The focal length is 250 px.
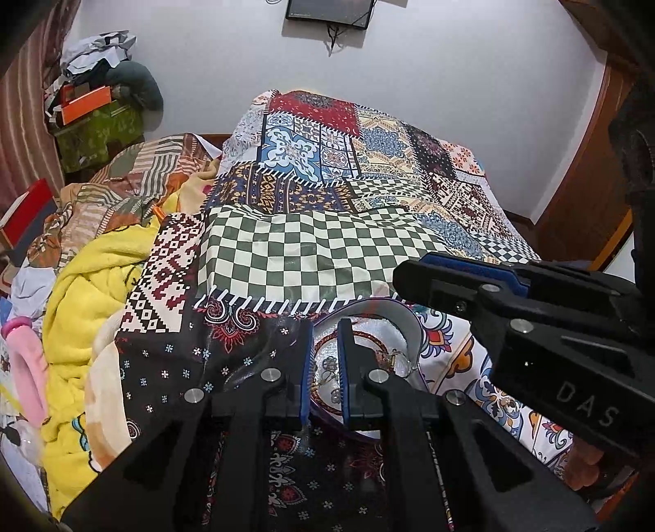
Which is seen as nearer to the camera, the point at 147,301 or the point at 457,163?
the point at 147,301

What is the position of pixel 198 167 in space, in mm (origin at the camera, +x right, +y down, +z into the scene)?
(-419, -308, 691)

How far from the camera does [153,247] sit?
0.730 feet

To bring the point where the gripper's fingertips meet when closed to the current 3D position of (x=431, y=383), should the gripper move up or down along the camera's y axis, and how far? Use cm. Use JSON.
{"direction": "down", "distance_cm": 6.3}

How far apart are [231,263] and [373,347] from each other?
5.06 inches

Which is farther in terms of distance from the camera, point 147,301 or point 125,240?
point 125,240

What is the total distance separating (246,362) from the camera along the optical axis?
15.7cm

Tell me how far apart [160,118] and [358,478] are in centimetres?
175.1

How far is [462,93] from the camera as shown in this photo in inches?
42.46

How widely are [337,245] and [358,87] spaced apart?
1.286m

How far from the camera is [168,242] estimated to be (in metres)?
0.229

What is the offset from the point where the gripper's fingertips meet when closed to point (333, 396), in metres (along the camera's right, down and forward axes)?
(0.003, 0.045, 0.006)

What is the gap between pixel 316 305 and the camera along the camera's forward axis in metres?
0.201

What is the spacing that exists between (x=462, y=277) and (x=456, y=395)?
4.5 cm

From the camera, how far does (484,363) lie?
18.5 centimetres

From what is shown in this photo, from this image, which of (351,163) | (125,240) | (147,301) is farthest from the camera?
(351,163)

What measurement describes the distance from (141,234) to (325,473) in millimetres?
356

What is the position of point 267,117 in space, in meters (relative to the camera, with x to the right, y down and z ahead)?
(-0.136, -0.324, 0.480)

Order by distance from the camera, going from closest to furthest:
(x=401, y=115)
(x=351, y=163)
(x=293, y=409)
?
(x=293, y=409), (x=351, y=163), (x=401, y=115)

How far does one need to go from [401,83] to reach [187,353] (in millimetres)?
1490

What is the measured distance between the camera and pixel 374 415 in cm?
6.6

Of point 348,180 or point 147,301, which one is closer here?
point 147,301

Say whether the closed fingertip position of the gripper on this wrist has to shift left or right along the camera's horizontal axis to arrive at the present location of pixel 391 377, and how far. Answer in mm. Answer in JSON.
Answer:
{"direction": "right", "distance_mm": 21}

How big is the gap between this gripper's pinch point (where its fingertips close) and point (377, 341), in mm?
52

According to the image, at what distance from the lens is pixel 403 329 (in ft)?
0.572

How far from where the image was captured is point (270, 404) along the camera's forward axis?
6.8 centimetres

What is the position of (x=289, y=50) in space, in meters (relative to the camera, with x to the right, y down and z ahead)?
(-0.201, -1.084, 0.928)
